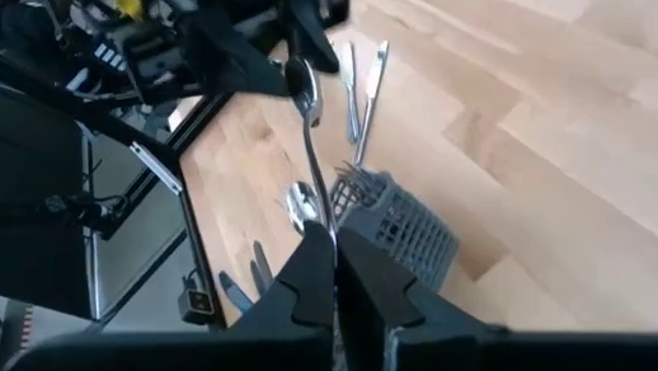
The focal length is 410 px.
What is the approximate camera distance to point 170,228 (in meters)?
2.48

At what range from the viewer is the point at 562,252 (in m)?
0.41

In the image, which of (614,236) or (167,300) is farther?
(167,300)

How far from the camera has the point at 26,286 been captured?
2281mm

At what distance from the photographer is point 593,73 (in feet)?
1.49

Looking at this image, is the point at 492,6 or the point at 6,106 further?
the point at 6,106

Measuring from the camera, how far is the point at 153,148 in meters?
0.91

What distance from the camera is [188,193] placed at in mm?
860

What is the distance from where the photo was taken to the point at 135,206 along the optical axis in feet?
3.25

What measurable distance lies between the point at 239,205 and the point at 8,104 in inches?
145.95

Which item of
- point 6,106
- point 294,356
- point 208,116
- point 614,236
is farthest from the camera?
point 6,106

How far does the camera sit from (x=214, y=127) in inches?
35.73

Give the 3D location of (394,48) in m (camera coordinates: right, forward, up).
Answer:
(0.101, 0.654, 0.215)

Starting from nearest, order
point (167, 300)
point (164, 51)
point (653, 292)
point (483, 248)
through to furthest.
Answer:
point (164, 51)
point (653, 292)
point (483, 248)
point (167, 300)

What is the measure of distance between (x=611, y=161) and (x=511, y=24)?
0.23 meters

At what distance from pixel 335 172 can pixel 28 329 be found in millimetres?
3795

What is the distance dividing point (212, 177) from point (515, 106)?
568 millimetres

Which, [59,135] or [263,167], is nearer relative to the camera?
[263,167]

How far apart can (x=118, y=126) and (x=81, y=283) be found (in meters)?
2.29

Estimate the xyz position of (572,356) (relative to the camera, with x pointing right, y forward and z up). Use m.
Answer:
(0.020, 0.036, -0.014)

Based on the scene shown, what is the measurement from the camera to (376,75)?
2.147ft

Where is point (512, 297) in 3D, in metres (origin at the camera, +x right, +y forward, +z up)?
(0.175, 0.414, -0.108)

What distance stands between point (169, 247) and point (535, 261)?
2314 millimetres
